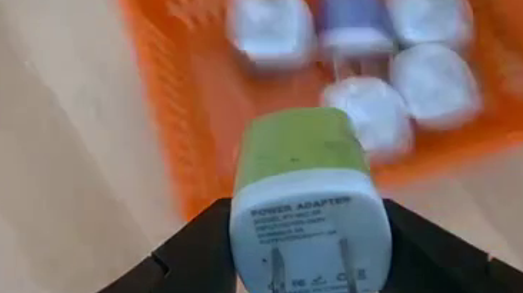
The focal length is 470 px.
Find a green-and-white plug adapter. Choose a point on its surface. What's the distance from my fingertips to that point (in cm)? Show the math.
Where the fingertips would meet: at (300, 217), depth ≈ 10.9 cm
Green-and-white plug adapter: at (310, 236), depth ≈ 8.5 cm
Ahead = object depth - fingertip depth = 8.5 - 10.9 = -2.4 cm
Right of the fingertips ≈ -0.1 cm
Down from the fingertips ≈ -0.1 cm
Total distance = sqrt(ahead^2 + right^2 + down^2) = sqrt((-2.4)^2 + (-0.1)^2 + (-0.1)^2) = 2.4 cm
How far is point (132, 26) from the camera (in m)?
0.185
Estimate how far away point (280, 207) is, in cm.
8.3
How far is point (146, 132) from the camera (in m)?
0.238
